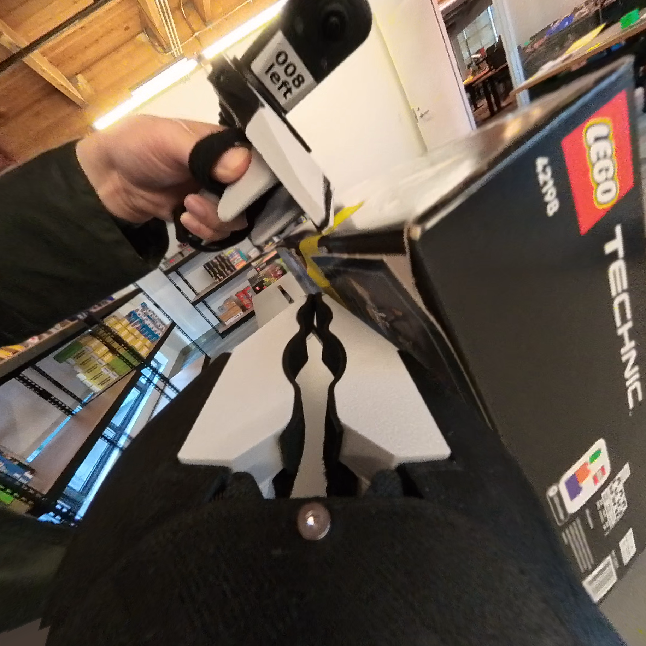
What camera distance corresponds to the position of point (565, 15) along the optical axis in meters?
3.120

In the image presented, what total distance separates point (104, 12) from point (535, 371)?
4832 millimetres

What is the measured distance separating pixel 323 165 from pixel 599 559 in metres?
4.919

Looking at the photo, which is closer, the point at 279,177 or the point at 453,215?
the point at 453,215

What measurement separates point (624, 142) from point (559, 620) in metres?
0.119

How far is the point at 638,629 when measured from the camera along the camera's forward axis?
0.160 metres

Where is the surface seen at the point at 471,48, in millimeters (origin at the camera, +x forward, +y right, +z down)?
(4442, 2307, -4259)

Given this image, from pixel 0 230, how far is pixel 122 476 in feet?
0.838

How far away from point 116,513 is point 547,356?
0.125 metres

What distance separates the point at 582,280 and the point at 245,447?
0.378 ft

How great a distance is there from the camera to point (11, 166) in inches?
129.56

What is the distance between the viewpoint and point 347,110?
4222 millimetres

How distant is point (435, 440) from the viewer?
6.8 cm

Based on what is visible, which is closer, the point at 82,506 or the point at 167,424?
the point at 167,424

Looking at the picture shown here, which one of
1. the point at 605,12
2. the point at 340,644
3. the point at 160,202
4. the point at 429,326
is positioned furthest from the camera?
the point at 605,12

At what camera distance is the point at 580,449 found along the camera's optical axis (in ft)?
0.393

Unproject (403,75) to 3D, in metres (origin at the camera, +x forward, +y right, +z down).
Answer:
(4.169, 1.171, -3.624)

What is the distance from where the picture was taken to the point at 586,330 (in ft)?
0.333

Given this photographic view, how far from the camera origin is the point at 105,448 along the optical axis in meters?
2.357

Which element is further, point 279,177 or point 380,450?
point 279,177

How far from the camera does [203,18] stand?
3.431 metres

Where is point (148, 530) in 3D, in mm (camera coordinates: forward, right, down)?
(52, -32, 38)

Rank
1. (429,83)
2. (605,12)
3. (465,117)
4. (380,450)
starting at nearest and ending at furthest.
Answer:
(380,450), (605,12), (429,83), (465,117)
